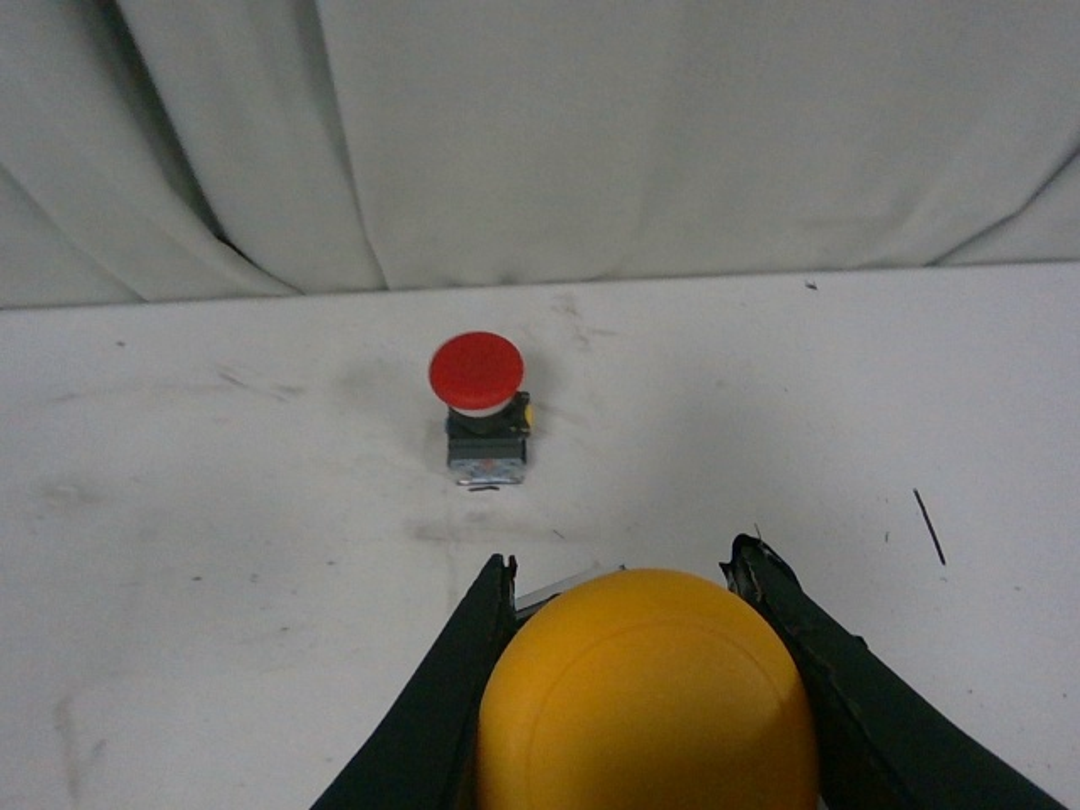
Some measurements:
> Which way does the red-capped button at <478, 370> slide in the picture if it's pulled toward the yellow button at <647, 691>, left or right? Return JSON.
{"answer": "right"}
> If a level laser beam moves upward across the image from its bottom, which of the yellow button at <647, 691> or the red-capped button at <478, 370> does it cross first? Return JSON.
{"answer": "the yellow button"}
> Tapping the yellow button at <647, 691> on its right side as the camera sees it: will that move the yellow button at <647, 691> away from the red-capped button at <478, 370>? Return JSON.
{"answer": "no"}
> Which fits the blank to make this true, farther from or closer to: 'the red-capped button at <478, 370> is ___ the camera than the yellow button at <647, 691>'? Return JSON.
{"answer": "farther from"}
